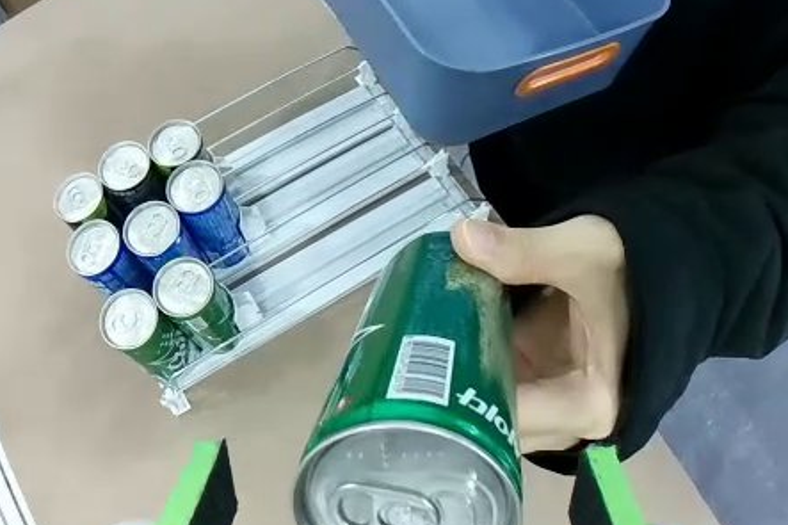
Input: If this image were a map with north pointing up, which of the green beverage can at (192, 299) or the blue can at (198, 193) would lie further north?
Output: The blue can.
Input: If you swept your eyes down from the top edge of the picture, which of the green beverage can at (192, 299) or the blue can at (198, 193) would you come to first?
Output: The blue can.
